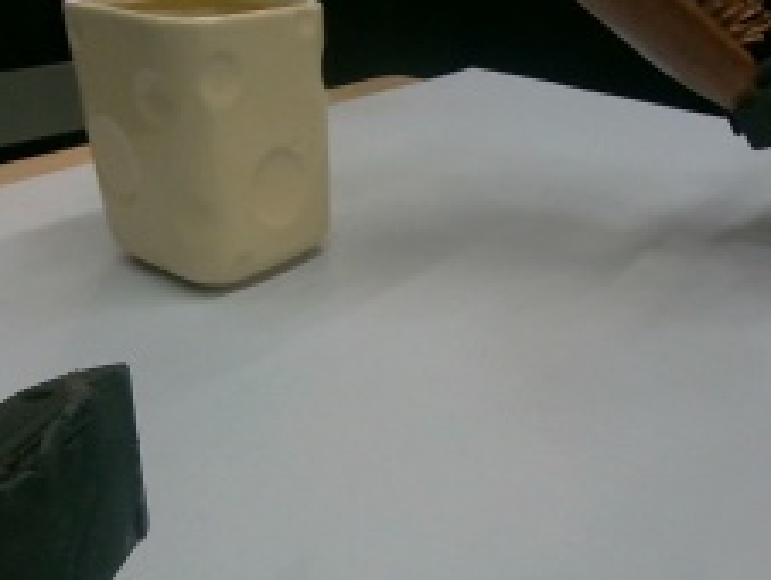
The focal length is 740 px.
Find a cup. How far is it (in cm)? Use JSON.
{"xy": [199, 56], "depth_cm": 26.6}
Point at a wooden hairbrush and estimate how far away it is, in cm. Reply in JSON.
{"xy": [680, 5], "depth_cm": 29.9}
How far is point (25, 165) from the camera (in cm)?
51.0
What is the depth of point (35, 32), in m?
1.609
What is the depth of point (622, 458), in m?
0.242
